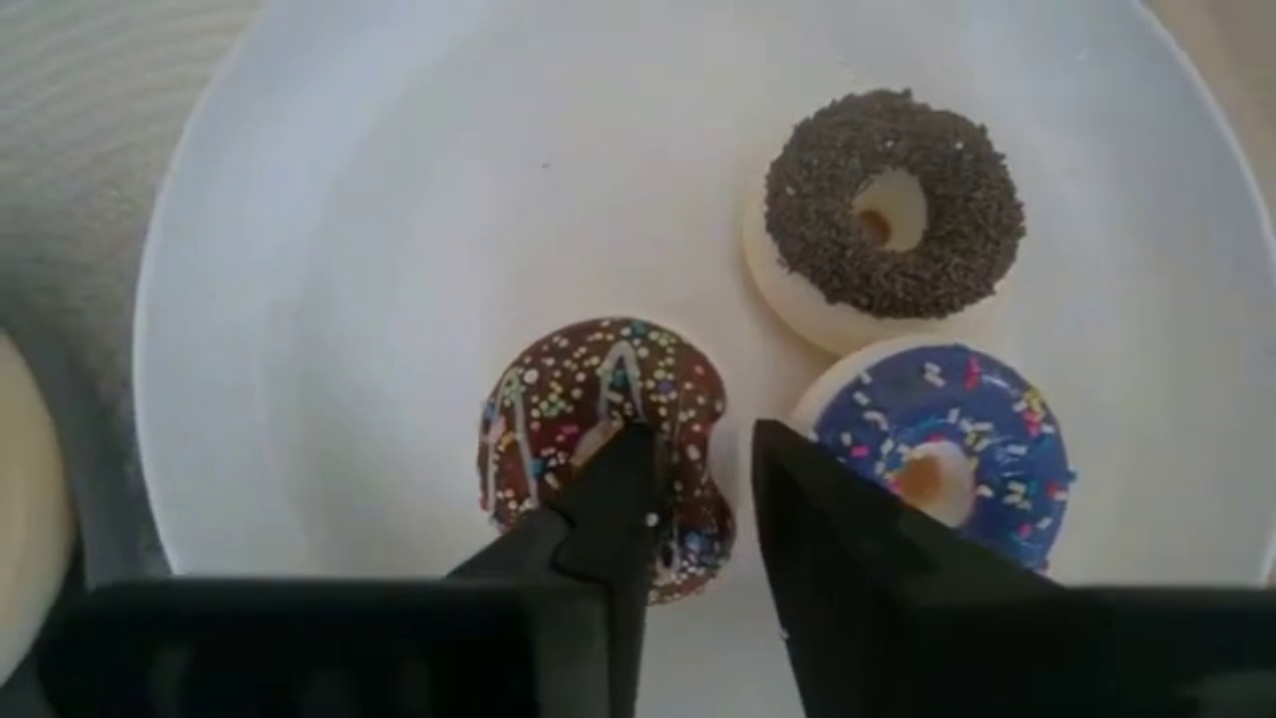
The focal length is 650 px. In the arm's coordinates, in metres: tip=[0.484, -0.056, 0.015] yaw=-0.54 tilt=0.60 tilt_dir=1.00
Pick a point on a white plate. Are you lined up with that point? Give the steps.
White plate: pixel (359, 238)
Spot straight below the gripper: (700, 466)
Offset right in the image ≈ -0.062 m
Offset up in the image ≈ 0.042 m
Image right, in the arm's axes = (cos(yaw), sin(yaw)) = (cos(-0.54), sin(-0.54)) = (0.858, -0.514)
Image up, in the arm's axes = (-sin(yaw), cos(yaw)) = (0.514, 0.858)
Move = offset right × image right + offset up × image up = -0.062 × (0.858, -0.514) + 0.042 × (0.514, 0.858) = (-0.032, 0.068) m
Goal = tip + move = (0.484, -0.056) + (-0.032, 0.068) = (0.452, 0.012) m
Length of the move = √((-0.032)² + 0.068²) = 0.075 m
Lined up (within 0.02 m)? 0.075 ≥ 0.02, so no
